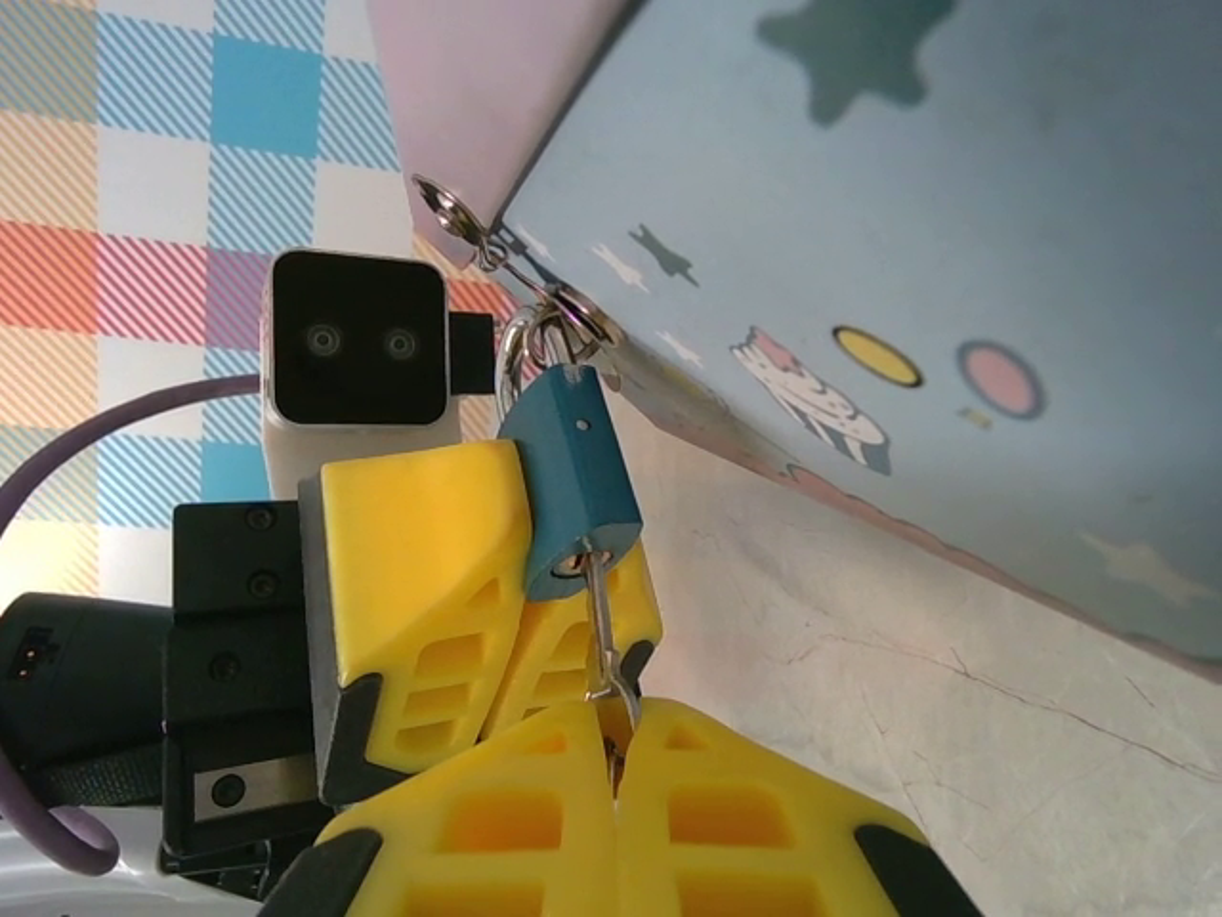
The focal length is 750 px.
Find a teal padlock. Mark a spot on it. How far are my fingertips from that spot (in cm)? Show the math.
Where the fingertips would meet: pixel (614, 744), depth ≈ 9.3 cm
Teal padlock: pixel (579, 488), depth ≈ 9.9 cm
Ahead = object depth - fingertip depth = 9.9 - 9.3 = 0.6 cm
Right of the fingertips ≈ -0.4 cm
Down from the fingertips ≈ -3.2 cm
Distance = √(ahead² + right² + down²) = √(0.6² + (-0.4)² + (-3.2)²) = 3.3 cm
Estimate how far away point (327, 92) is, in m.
0.650
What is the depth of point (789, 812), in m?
0.066
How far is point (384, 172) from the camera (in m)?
0.673
